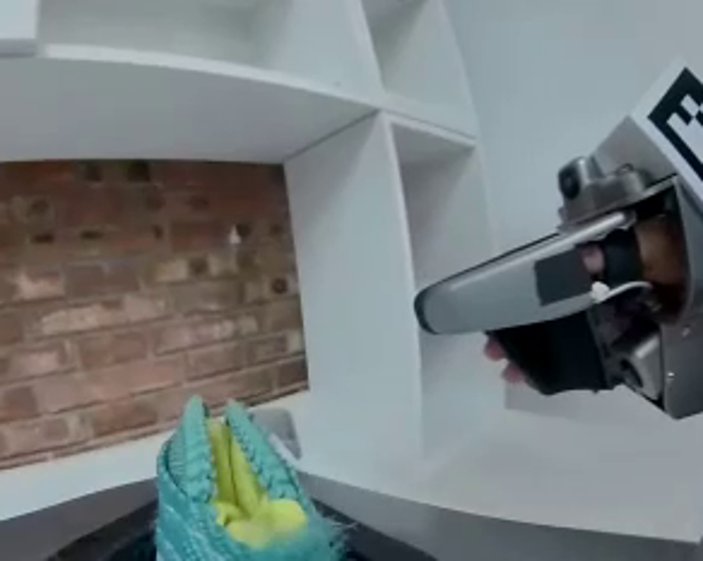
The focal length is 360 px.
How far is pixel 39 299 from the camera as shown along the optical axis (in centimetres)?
40.1

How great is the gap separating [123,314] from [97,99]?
34.5 cm

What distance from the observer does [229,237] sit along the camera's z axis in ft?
2.141

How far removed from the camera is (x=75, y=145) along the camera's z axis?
1.176 ft

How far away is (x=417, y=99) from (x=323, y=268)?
42.3 centimetres

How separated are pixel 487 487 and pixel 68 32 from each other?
2.913 feet

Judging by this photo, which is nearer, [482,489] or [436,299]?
[436,299]

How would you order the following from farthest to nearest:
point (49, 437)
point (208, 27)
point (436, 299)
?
point (208, 27), point (49, 437), point (436, 299)

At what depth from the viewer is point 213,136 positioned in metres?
0.454

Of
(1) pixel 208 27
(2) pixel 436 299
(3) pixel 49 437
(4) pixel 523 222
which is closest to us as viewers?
(2) pixel 436 299

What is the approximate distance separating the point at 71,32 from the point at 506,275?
0.641 meters

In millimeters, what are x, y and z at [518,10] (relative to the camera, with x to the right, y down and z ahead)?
(400, -570, 715)

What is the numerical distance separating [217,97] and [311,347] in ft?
1.434

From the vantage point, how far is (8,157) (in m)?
0.320

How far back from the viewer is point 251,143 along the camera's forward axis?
20.48 inches

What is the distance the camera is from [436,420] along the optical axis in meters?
0.685

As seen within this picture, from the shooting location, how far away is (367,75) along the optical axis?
1.556ft

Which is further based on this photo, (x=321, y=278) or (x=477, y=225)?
(x=477, y=225)

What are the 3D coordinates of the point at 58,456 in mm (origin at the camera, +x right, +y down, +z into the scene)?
(-429, 281, 403)

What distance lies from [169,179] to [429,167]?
50.4 cm

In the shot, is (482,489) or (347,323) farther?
(347,323)

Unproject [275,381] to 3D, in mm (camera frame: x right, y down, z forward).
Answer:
(-146, 206, 715)

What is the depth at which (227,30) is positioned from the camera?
1.923 feet
